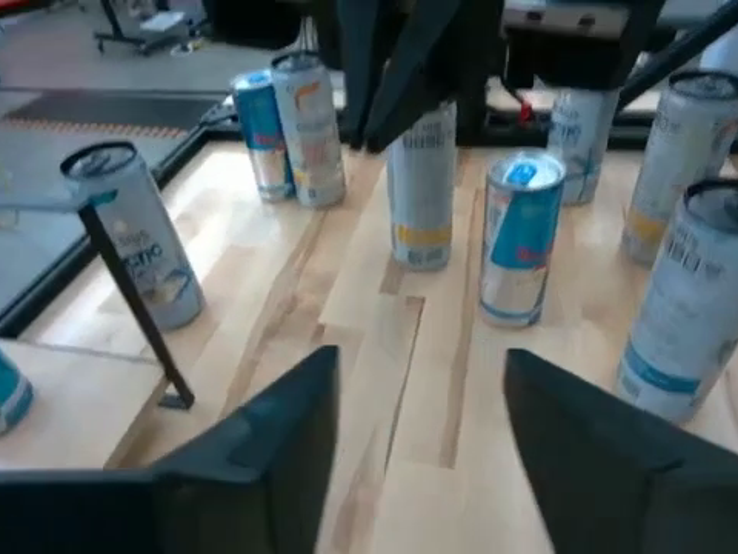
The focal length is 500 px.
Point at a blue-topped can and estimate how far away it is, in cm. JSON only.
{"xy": [525, 176], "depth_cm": 33.2}
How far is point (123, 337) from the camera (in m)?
0.439
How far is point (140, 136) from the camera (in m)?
2.760
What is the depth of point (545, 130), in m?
0.612
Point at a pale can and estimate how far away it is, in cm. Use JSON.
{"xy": [737, 223], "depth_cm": 24.1}
